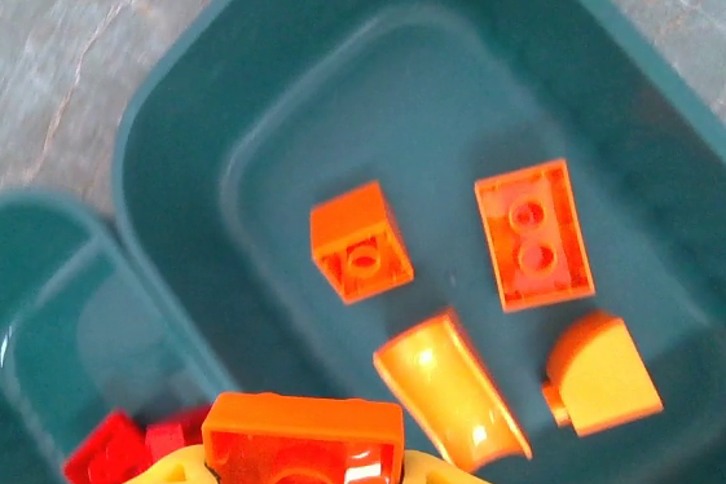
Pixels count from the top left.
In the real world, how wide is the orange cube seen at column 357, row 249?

roughly 1.3in

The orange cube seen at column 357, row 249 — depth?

I'd say 7.8in.

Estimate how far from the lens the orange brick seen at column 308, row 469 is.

3.1in, roughly.

